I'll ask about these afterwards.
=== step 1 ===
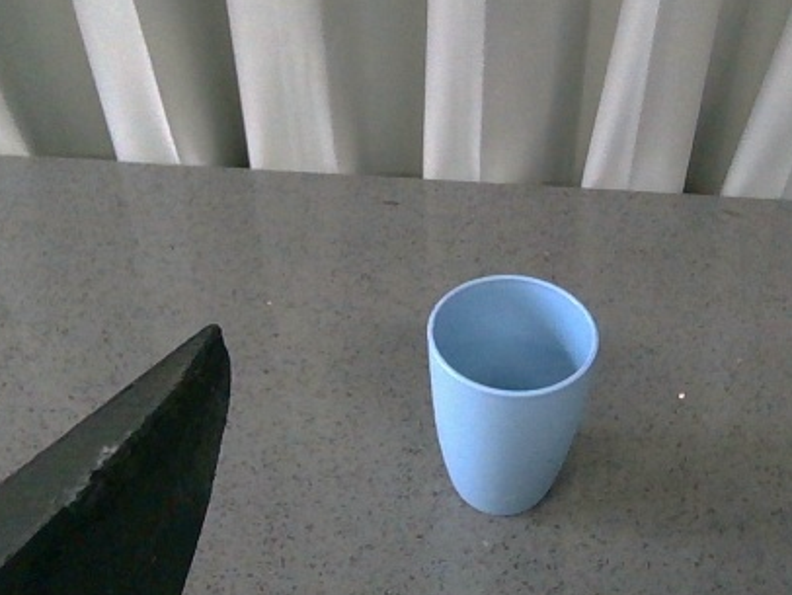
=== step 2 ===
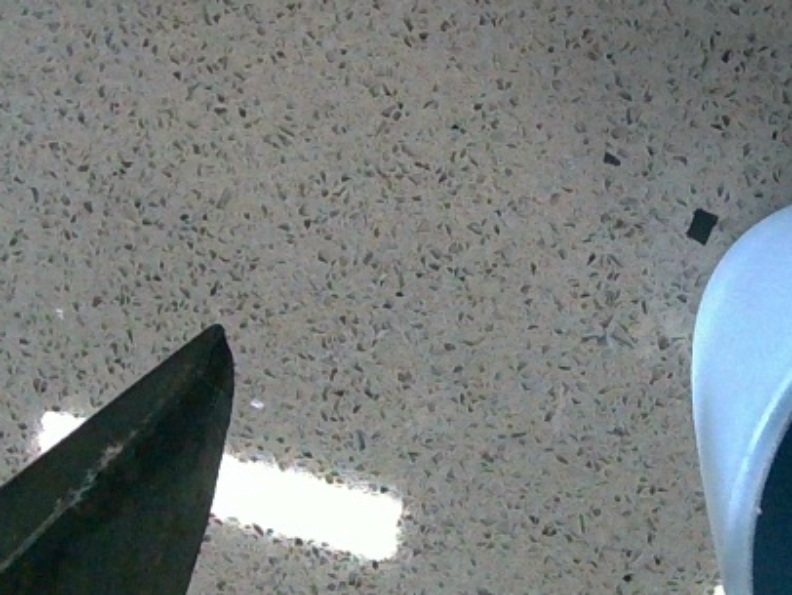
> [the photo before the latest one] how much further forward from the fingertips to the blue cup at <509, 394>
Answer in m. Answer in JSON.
{"estimate_m": 0.158}
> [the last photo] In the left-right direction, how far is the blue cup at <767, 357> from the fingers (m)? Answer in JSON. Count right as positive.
{"right_m": 0.025}
